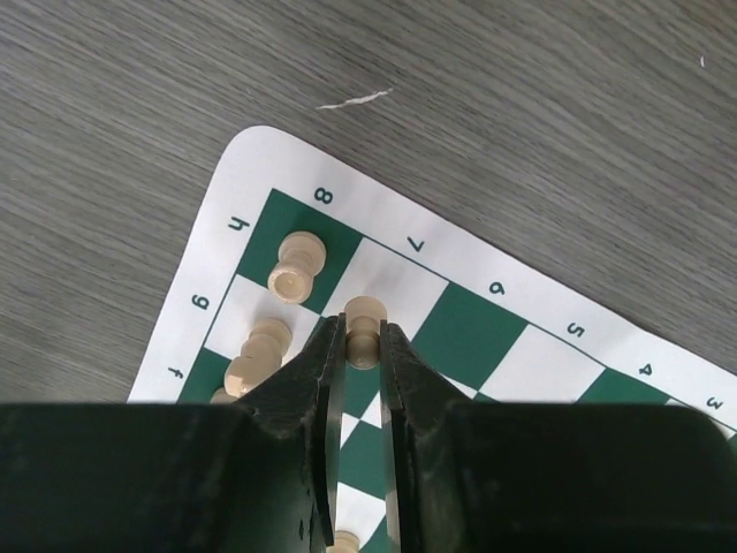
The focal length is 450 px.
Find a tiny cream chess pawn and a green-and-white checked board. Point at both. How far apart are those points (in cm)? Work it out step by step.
Tiny cream chess pawn: at (303, 254), depth ≈ 15.5 cm
Green-and-white checked board: at (513, 336), depth ≈ 18.0 cm
Offset across the image ≈ 8.6 cm
Depth offset = 18.0 - 15.5 = 2.5 cm
Distance = √(offset across the image² + depth offset²) = √(8.6² + 2.5²) = 9.0 cm
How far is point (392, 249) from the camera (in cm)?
16.8
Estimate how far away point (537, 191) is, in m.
0.16
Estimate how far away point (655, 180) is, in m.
0.16
